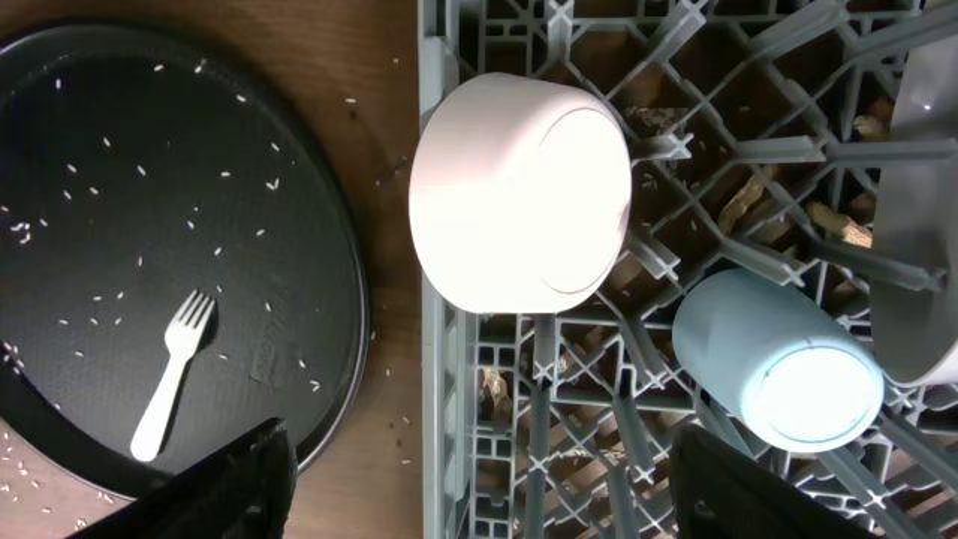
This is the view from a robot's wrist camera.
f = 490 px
Q1. The white fork @ 187,324: nearer than 7 inches to the end effector's fingertips? (yes/no)
A1. No.

Q2. The light-blue cup @ 767,352: nearer than 4.6 inches to the end effector's fingertips? (yes/no)
A2. No.

